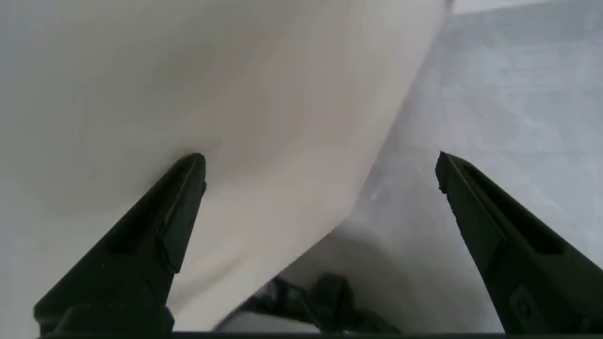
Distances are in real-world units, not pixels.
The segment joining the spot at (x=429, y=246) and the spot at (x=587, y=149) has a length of 31.2 cm.
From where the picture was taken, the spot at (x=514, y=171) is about 55.9 cm away.
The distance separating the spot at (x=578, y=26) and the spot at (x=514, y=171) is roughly 25.3 cm.
